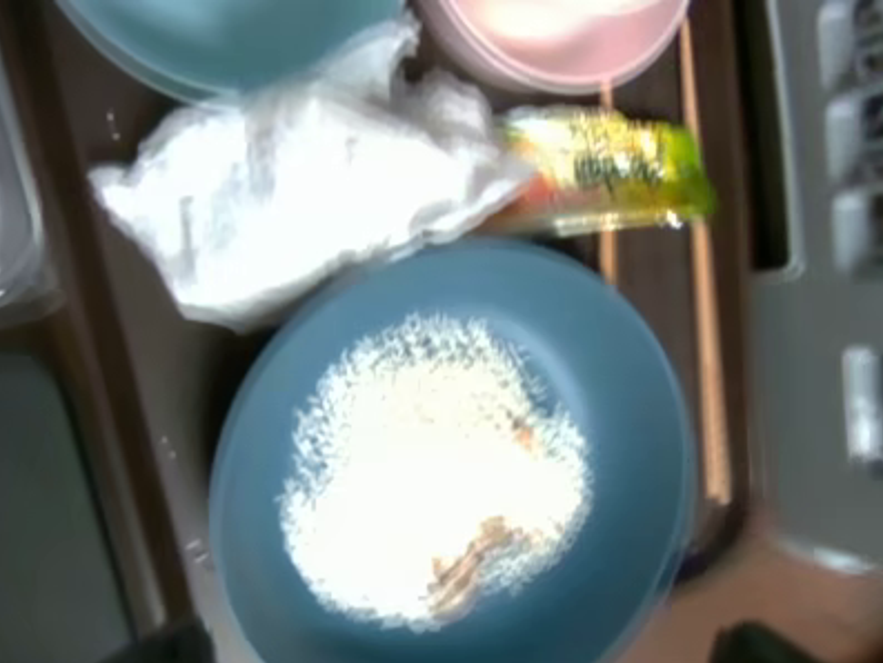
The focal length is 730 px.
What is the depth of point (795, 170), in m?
0.333
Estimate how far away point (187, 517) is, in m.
0.289
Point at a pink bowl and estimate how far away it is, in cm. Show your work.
Position in the image: (530, 43)
Opposite edges: (445, 47), (663, 47)
Size in the image = 663 − 445 = 218 px
Real size ≈ 8.7 cm
Depth = focal length × real size / size in the image = 730 × 8.7 / 218 = 29.1 cm
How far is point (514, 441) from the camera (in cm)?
33.5
